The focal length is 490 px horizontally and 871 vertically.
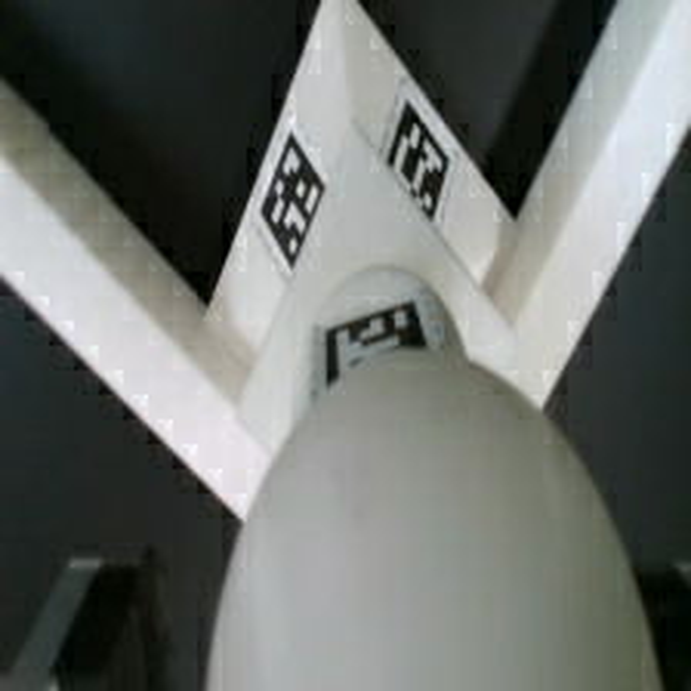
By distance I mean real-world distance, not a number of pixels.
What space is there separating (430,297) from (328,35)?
93mm

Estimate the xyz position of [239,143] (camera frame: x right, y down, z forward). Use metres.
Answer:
(-0.041, -0.041, 0.181)

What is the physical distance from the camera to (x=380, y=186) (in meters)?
0.125

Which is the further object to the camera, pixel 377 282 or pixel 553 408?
pixel 553 408

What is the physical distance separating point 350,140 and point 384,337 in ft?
0.152

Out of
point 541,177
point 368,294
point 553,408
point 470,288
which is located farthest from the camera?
point 553,408

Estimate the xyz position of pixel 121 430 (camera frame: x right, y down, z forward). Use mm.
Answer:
(-94, 21, 200)

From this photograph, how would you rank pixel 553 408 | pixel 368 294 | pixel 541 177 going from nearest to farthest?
1. pixel 368 294
2. pixel 541 177
3. pixel 553 408

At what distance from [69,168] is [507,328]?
0.150 m

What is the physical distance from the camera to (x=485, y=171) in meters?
0.189

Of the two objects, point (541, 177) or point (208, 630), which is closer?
point (541, 177)

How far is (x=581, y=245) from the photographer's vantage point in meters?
0.165

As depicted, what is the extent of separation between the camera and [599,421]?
213 mm

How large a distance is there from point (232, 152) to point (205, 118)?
1.2cm

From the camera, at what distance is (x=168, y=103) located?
176 mm

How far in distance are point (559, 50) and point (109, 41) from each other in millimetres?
162

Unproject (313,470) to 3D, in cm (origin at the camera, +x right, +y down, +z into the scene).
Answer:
(-0.5, 1.0, 6.3)

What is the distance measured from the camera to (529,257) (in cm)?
17.6

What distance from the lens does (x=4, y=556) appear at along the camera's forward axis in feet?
0.684

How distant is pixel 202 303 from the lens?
0.188 meters

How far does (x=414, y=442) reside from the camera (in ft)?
0.203

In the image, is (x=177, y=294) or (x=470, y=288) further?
(x=177, y=294)

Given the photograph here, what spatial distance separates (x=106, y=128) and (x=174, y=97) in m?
0.025
